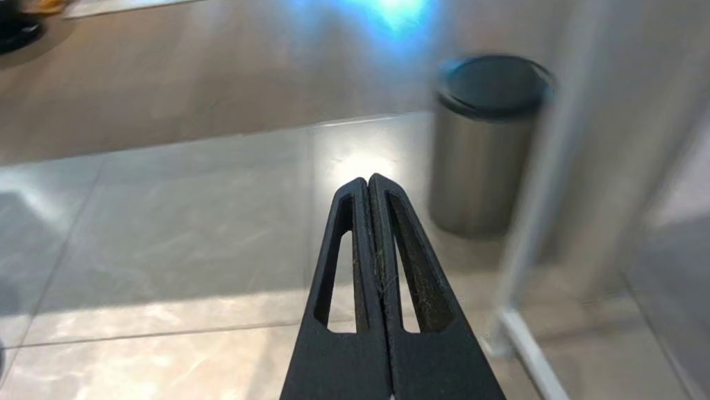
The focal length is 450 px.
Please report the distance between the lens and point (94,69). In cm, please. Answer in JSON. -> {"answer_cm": 155.4}
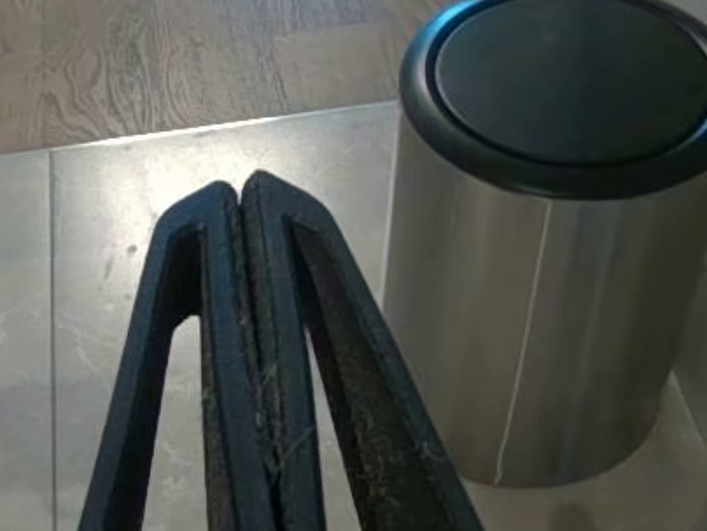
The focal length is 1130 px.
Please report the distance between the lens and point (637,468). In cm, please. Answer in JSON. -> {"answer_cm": 88.9}
